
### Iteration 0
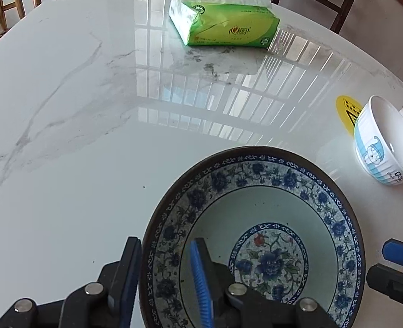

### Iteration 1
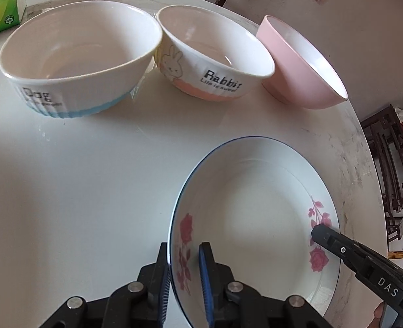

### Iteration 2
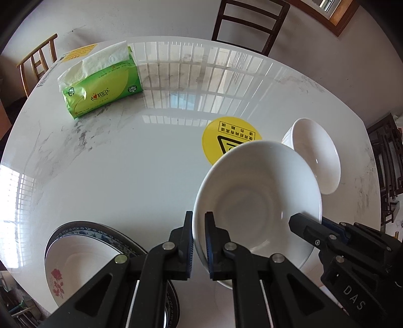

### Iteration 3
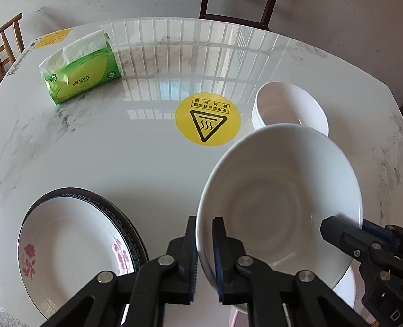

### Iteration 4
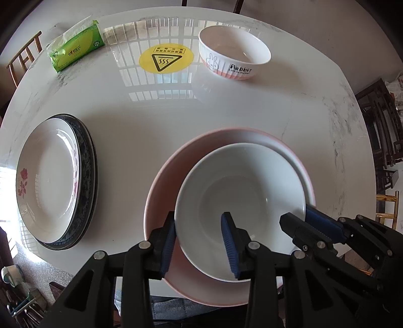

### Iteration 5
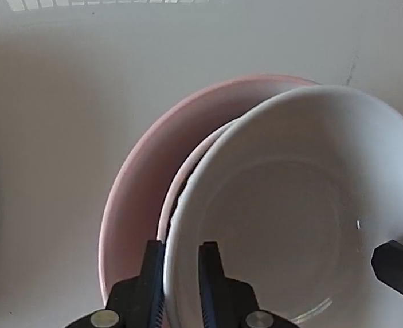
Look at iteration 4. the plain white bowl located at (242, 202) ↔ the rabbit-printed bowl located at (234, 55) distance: 253 mm
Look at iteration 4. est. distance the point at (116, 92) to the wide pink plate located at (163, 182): 192 mm
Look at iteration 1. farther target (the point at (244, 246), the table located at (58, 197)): The point at (244, 246)
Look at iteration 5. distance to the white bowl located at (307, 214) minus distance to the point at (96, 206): -37 mm
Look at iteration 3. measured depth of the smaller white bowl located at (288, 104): 279 mm
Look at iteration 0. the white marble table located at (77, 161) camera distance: 188 mm
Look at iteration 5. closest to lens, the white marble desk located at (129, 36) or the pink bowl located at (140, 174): The pink bowl
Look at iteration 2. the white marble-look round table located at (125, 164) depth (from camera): 191 mm
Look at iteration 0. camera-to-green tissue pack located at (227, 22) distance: 262 mm
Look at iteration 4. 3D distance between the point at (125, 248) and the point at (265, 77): 365 mm
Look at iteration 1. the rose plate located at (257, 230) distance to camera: 153 mm
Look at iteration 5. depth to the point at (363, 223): 159 mm
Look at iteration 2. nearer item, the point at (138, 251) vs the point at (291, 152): The point at (291, 152)
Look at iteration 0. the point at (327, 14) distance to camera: 857 mm
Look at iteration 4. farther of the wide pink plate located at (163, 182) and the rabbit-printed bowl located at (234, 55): The rabbit-printed bowl
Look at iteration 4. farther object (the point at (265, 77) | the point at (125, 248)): The point at (265, 77)
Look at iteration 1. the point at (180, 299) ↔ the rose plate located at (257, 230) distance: 90 mm
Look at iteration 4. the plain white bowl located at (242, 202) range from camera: 168 mm
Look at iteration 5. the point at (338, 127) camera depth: 135 mm
